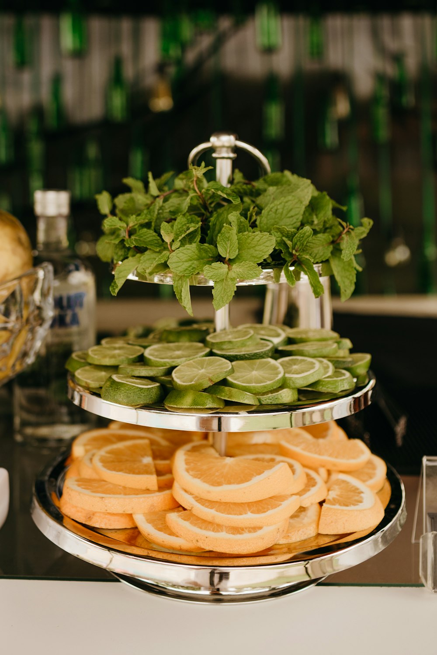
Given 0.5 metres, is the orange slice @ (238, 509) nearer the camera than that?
nope
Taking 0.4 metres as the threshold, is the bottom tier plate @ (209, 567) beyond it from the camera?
yep
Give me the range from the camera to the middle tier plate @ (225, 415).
~0.738 metres
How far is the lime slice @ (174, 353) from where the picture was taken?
~0.830 metres
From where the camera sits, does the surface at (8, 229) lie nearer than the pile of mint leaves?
nope
